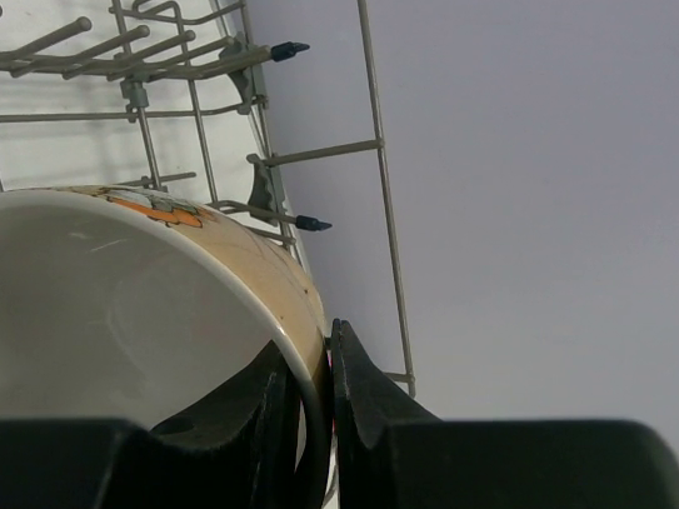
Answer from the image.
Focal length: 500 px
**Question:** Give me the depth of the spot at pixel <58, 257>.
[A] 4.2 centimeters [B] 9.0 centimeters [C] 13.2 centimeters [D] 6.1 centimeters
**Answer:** C

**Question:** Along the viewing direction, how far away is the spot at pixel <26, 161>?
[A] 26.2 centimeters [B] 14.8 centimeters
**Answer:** A

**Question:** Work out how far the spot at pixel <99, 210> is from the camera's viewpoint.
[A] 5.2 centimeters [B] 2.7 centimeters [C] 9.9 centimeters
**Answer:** C

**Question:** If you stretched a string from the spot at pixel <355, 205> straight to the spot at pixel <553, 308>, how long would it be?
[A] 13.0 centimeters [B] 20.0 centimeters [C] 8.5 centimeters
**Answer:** B

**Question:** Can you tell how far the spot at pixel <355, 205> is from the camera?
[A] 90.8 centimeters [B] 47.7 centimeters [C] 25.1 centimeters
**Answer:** B

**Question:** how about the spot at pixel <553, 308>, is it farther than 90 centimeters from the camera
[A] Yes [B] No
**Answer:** B

